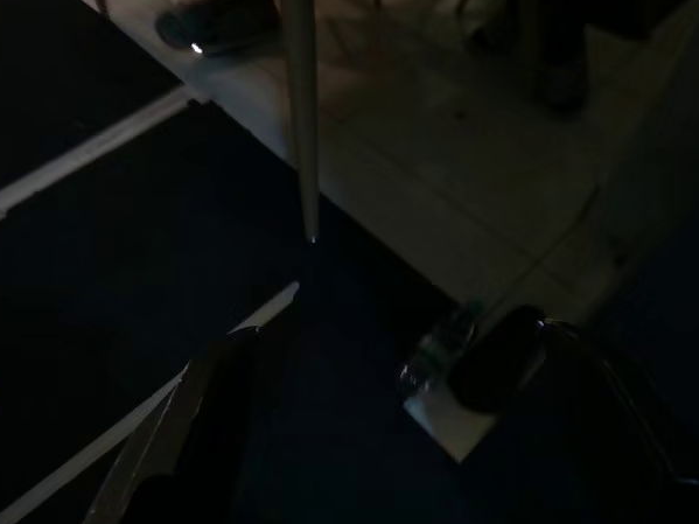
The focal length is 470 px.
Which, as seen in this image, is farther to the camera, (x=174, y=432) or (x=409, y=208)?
(x=409, y=208)

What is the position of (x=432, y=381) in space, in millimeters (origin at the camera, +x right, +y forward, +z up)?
(128, 720, -183)

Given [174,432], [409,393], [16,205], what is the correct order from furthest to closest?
[16,205] → [409,393] → [174,432]

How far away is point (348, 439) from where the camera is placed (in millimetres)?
707

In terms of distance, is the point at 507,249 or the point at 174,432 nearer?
the point at 174,432

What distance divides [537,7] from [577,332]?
0.994 m

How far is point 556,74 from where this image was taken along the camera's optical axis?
0.969 meters

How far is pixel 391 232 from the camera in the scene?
2.966 feet

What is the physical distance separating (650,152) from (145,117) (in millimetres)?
1072

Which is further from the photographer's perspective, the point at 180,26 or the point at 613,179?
the point at 180,26

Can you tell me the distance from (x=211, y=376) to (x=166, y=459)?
1.7cm

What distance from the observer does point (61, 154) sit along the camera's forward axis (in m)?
1.086

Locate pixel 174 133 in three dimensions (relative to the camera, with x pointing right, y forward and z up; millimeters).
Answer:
(-408, 1097, 299)

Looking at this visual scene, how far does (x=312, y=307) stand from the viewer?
2.734ft

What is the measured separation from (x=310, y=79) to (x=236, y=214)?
0.371 m

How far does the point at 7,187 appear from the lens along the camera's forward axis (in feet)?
3.413

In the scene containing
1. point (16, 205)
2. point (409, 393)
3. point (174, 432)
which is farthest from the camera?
point (16, 205)

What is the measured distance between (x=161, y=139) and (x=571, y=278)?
0.925 metres

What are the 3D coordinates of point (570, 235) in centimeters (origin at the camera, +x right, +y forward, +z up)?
(41.7, 87.6, 5.1)

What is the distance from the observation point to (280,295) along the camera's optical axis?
85.1cm

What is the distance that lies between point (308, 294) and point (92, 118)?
749 millimetres

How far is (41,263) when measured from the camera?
0.930m

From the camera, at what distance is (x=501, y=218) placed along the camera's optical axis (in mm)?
904
